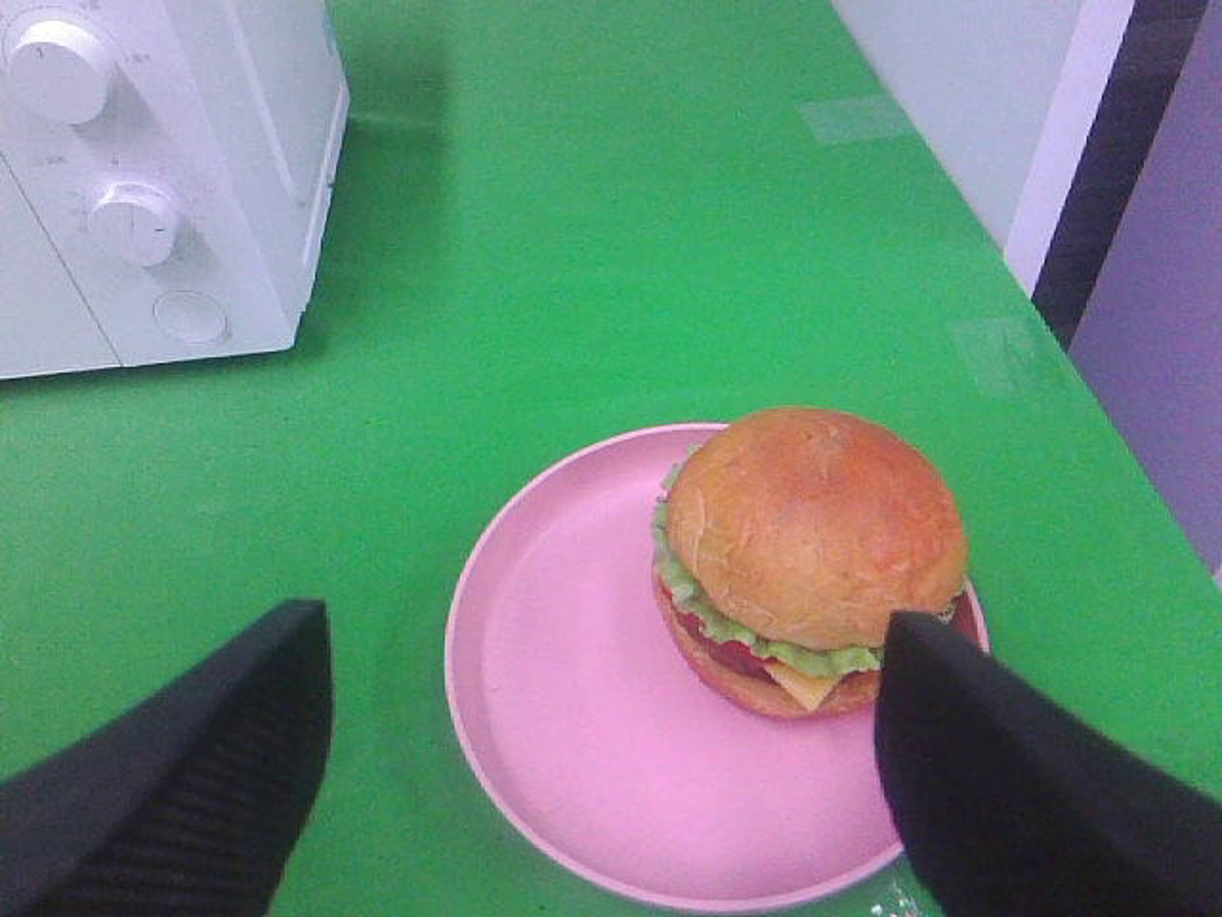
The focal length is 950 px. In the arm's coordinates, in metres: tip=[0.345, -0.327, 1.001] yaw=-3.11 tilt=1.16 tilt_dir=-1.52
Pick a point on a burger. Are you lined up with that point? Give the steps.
Burger: pixel (812, 554)
Spot straight below the gripper: below the picture
Offset right in the picture ≈ 0.063 m
Offset up in the picture ≈ 0.125 m
Picture right, in the arm's axes = (cos(yaw), sin(yaw)) = (cos(-3.11), sin(-3.11)) = (-1.000, -0.032)
Picture up, in the arm's axes = (-sin(yaw), cos(yaw)) = (0.032, -1.000)
Move = offset right · picture right + offset up · picture up = 0.063 · (-1.000, -0.032) + 0.125 · (0.032, -1.000) = (-0.059, -0.127) m
Target = tip + move = (0.345, -0.327) + (-0.059, -0.127) = (0.286, -0.454) m
Length of the move = √((-0.059)² + (-0.127)²) = 0.140 m
Lined up (within 0.02 m)? 0.140 ≥ 0.02, so no
